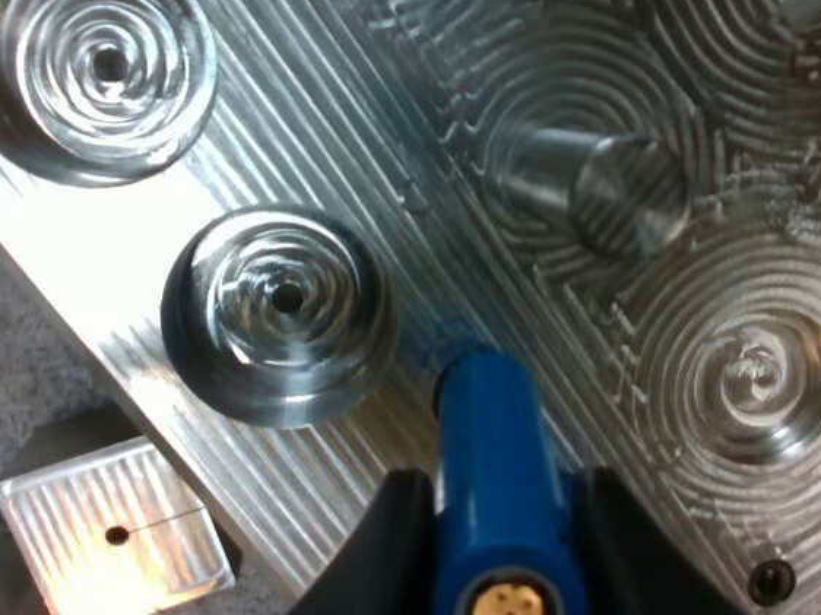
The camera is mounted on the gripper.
Operator: Find the true width of the empty pocket.
Robot: 0.040 metres.
Operator: How far is the blue cylinder at pixel [500, 490] from the empty pocket at pixel [279, 317]?
Robot: 0.074 metres.
Operator: What depth does the camera see the empty pocket at?
Robot: 0.162 metres.
Operator: Depth of the blue cylinder from the viewer?
Robot: 0.100 metres.
